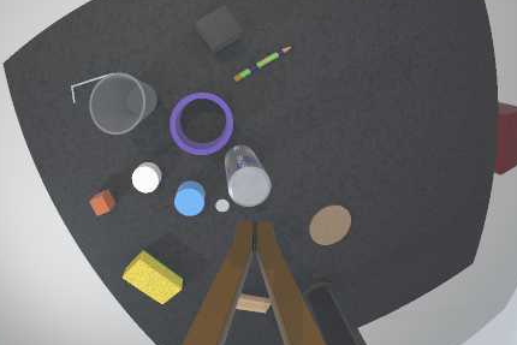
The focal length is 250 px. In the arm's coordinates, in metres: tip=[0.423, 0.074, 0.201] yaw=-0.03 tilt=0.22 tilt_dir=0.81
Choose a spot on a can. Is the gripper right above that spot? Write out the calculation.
Can: pixel (245, 177)
Where the gripper would land: (231, 145)
Error right in the picture ≈ 0.009 m
Error up in the picture ≈ -0.012 m
Picture right, in the arm's axes = (cos(yaw), sin(yaw)) = (cos(-0.03), sin(-0.03)) = (1.000, -0.030)
Picture up, in the arm's axes = (-sin(yaw), cos(yaw)) = (0.030, 1.000)
Move = error right × picture right + error up × picture up = 0.009 × (1.000, -0.030) + (-0.012) × (0.030, 1.000) = (0.009, -0.012) m
New position = tip + move = (0.423, 0.074) + (0.009, -0.012) = (0.432, 0.062) m
Distance to move = √(0.009² + (-0.012)²) = 0.015 m
Lined up (within 0.02 m)? 0.015 < 0.02, so yes
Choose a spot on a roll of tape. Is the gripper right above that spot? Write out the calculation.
Roll of tape: pixel (200, 147)
Where the gripper would land: (231, 145)
Error right in the picture ≈ -0.049 m
Error up in the picture ≈ 0.006 m
Picture right, in the arm's axes = (cos(yaw), sin(yaw)) = (cos(-0.03), sin(-0.03)) = (1.000, -0.030)
Picture up, in the arm's axes = (-sin(yaw), cos(yaw)) = (0.030, 1.000)
Move = error right × picture right + error up × picture up = -0.049 × (1.000, -0.030) + 0.006 × (0.030, 1.000) = (-0.049, 0.007) m
New position = tip + move = (0.423, 0.074) + (-0.049, 0.007) = (0.374, 0.081) m
Distance to move = √((-0.049)² + 0.007²) = 0.049 m
Lined up (within 0.02 m)? 0.049 ≥ 0.02, so no
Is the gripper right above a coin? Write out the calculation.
Coin: pixel (221, 204)
Where the gripper would land: (231, 145)
Error right in the picture ≈ -0.020 m
Error up in the picture ≈ -0.109 m
Picture right, in the arm's axes = (cos(yaw), sin(yaw)) = (cos(-0.03), sin(-0.03)) = (1.000, -0.030)
Picture up, in the arm's axes = (-sin(yaw), cos(yaw)) = (0.030, 1.000)
Move = error right × picture right + error up × picture up = -0.020 × (1.000, -0.030) + (-0.109) × (0.030, 1.000) = (-0.023, -0.108) m
New position = tip + move = (0.423, 0.074) + (-0.023, -0.108) = (0.400, -0.034) m
Distance to move = √((-0.023)² + (-0.108)²) = 0.110 m
Lined up (within 0.02 m)? 0.110 ≥ 0.02, so no
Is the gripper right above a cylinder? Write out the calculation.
Cylinder: pixel (190, 198)
Where the gripper would land: (231, 145)
Error right in the picture ≈ -0.071 m
Error up in the picture ≈ -0.077 m
Picture right, in the arm's axes = (cos(yaw), sin(yaw)) = (cos(-0.03), sin(-0.03)) = (1.000, -0.030)
Picture up, in the arm's axes = (-sin(yaw), cos(yaw)) = (0.030, 1.000)
Move = error right × picture right + error up × picture up = -0.071 × (1.000, -0.030) + (-0.077) × (0.030, 1.000) = (-0.073, -0.075) m
New position = tip + move = (0.423, 0.074) + (-0.073, -0.075) = (0.350, -0.001) m
Distance to move = √((-0.073)² + (-0.075)²) = 0.105 m
Lined up (within 0.02 m)? 0.105 ≥ 0.02, so no
